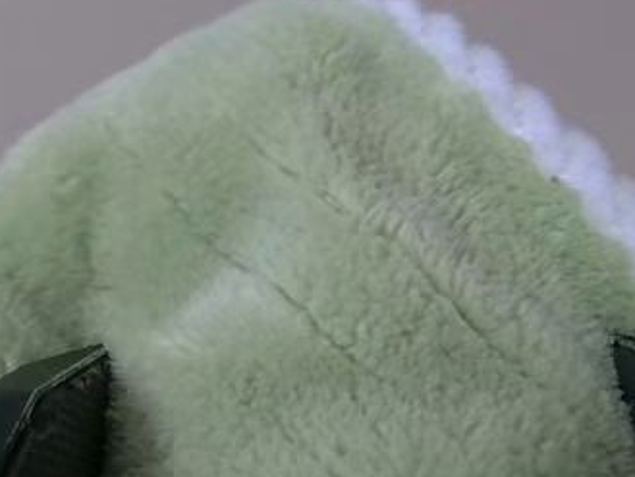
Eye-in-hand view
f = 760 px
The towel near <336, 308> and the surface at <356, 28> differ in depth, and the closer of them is the towel near <336, 308>.
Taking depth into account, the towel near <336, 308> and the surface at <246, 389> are 0.014 meters apart.
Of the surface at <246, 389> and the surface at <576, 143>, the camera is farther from the surface at <576, 143>.
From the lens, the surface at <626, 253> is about 0.099 meters away.
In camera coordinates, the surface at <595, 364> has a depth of 0.087 meters.
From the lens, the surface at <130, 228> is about 0.101 meters away.
